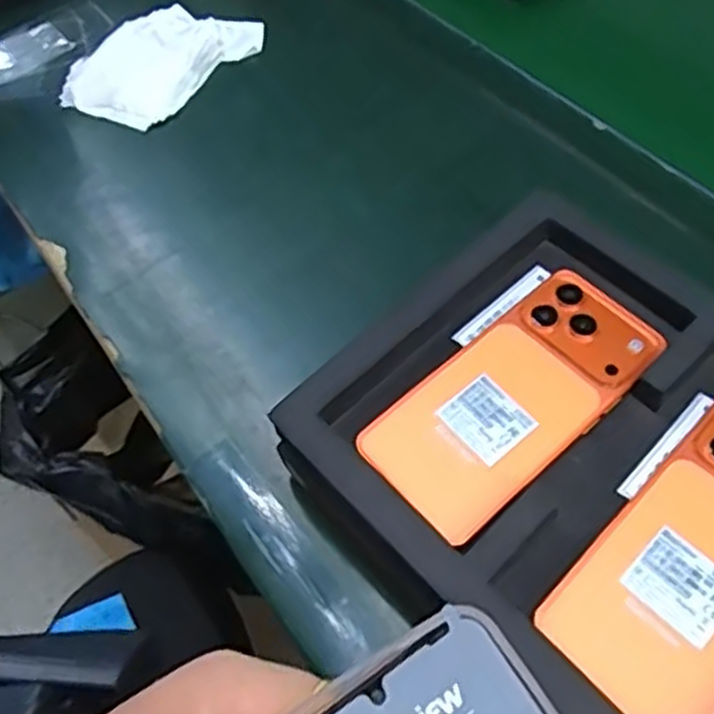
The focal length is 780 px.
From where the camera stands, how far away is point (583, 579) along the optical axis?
0.360m

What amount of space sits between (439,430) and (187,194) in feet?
1.000

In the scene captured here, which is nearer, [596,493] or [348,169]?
[596,493]

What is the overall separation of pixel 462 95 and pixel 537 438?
13.33 inches

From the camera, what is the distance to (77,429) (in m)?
0.813

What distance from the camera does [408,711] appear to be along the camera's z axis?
0.688ft

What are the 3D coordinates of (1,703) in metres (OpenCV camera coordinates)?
(-0.112, 0.107, 0.259)

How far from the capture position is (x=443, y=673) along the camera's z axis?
0.710 feet

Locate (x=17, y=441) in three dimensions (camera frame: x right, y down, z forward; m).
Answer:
(-0.308, 0.074, 0.721)

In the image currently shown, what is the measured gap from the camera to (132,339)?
0.527 meters

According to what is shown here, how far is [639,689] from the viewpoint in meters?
0.337

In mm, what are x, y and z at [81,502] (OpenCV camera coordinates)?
(-251, 130, 730)

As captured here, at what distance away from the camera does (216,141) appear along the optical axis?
2.043 feet

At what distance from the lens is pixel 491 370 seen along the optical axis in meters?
0.421

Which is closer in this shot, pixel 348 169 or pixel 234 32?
pixel 348 169

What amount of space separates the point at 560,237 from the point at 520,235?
33 mm

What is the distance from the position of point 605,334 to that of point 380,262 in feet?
0.580

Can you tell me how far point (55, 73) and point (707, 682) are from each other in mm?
667

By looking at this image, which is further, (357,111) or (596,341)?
(357,111)

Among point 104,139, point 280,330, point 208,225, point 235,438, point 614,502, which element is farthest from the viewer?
point 104,139

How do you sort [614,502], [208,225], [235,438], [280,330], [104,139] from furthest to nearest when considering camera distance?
1. [104,139]
2. [208,225]
3. [280,330]
4. [235,438]
5. [614,502]

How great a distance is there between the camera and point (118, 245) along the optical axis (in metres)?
0.567

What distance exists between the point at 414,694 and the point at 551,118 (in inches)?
19.12
